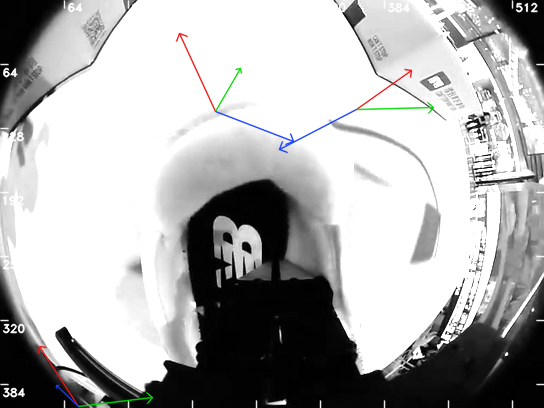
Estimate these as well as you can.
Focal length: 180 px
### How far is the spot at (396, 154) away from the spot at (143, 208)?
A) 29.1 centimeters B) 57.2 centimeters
A) 29.1 centimeters

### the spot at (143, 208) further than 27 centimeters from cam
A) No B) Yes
A) No

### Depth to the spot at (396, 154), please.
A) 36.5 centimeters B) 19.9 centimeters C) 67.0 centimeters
B) 19.9 centimeters

